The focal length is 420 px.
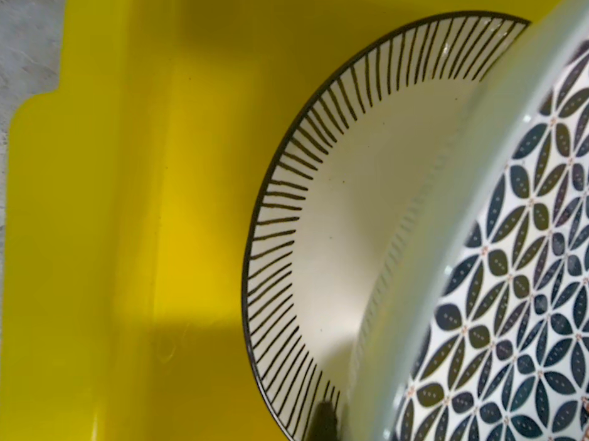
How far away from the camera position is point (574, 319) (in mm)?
179

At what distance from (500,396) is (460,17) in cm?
14.1

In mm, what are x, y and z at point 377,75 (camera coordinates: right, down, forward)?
(33, -53, 160)

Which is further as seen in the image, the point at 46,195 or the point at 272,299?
the point at 272,299

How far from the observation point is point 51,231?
0.297ft

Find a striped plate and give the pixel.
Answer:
(339,197)

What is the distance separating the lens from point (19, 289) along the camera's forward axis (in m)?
0.092

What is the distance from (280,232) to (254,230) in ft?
0.065

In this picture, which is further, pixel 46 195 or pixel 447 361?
pixel 447 361

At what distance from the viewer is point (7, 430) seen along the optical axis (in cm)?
9.7

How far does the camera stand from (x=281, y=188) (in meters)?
0.156

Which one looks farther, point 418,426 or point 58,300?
point 418,426

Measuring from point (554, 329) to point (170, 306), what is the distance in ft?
0.545

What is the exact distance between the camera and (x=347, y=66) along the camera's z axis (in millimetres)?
145

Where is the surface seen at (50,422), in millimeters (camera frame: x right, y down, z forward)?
(-50, 39, 98)

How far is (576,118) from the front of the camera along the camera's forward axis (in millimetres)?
126

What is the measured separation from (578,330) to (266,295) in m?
0.140

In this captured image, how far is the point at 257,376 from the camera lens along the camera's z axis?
0.162 meters
